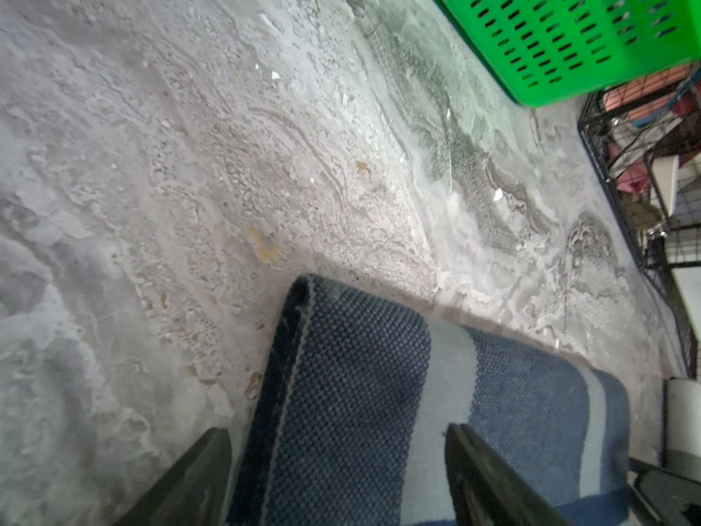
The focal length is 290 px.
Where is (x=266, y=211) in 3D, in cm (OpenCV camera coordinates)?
(-3.2, -1.8, 11.1)

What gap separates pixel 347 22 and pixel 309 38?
2.5 cm

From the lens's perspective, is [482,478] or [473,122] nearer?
[482,478]

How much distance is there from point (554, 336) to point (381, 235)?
17.0 cm

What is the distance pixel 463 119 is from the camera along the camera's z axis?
0.610 feet

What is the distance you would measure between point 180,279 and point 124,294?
0.60 inches

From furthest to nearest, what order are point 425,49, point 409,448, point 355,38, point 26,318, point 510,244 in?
1. point 510,244
2. point 425,49
3. point 355,38
4. point 409,448
5. point 26,318

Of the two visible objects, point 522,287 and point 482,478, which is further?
point 522,287

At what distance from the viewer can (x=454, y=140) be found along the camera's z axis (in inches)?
7.05

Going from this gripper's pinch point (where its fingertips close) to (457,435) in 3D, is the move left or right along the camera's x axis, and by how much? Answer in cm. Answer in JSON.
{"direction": "right", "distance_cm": 3.5}

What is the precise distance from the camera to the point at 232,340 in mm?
99

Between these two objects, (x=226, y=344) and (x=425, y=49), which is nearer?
(x=226, y=344)

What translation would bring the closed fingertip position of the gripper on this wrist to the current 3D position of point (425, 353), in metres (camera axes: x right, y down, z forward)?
(0.033, -0.018, 0.023)

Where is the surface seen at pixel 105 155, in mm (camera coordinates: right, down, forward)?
(-73, -30, 85)

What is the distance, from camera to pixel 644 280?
35.0 centimetres

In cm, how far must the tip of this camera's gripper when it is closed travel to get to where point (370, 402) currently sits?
1.5

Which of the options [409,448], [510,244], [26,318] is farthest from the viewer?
[510,244]

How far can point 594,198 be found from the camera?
11.42 inches

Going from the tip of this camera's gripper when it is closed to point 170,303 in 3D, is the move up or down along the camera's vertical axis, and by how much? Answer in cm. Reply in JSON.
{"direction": "up", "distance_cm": 4.0}

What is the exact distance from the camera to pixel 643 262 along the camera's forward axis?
337 mm

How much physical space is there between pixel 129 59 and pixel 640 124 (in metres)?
0.375

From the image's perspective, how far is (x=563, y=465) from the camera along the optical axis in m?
0.175

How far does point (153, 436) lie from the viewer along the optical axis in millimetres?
84

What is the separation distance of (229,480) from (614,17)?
24.9 cm

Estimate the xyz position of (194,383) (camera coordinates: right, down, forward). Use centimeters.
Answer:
(-5.0, 3.6, 9.1)

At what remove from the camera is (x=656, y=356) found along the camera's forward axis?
0.348 m

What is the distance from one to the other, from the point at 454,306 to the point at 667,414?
0.375 meters
